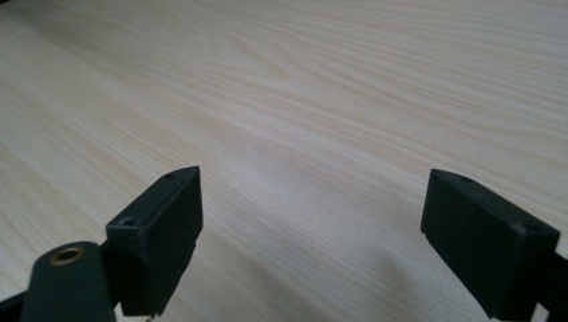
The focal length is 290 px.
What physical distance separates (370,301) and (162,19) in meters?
0.255

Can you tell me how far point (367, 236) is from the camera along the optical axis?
12.4cm

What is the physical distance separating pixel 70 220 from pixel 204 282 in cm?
7.4

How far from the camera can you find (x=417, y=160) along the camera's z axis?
146 mm

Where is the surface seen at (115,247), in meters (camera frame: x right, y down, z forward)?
(-0.036, 0.019, 0.062)

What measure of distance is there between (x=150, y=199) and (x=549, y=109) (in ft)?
0.672

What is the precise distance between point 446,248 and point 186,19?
0.811ft

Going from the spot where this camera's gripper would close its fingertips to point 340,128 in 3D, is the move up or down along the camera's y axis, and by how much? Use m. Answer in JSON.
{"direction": "up", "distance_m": 0.024}

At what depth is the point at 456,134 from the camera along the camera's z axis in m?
0.154

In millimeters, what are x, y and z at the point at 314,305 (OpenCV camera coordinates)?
(12, 55, 110)

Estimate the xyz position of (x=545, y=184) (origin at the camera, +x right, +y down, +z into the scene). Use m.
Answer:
(0.121, 0.011, 0.134)

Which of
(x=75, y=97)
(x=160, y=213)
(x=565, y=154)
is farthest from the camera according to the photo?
(x=75, y=97)

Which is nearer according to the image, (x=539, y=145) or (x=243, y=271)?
(x=243, y=271)

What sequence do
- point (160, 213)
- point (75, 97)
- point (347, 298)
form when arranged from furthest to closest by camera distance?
1. point (75, 97)
2. point (347, 298)
3. point (160, 213)

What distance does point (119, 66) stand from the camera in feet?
0.679

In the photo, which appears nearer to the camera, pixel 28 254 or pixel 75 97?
pixel 28 254

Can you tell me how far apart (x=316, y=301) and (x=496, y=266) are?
64mm

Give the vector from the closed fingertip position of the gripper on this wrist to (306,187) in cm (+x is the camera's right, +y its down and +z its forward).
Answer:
(0.2, 0.6, 2.8)

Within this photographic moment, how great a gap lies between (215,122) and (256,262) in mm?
85

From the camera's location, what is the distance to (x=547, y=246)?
2.40 inches

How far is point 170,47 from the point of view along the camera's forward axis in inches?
8.55

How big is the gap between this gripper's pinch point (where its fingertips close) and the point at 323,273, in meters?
0.039

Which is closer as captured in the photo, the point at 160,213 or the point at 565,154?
the point at 160,213

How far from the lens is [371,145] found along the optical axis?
15.3 centimetres

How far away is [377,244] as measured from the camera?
0.122 metres

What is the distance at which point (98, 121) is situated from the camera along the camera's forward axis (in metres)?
0.174

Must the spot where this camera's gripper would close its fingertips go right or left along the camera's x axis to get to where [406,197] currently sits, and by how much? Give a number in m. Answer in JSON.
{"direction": "right", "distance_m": 0.048}
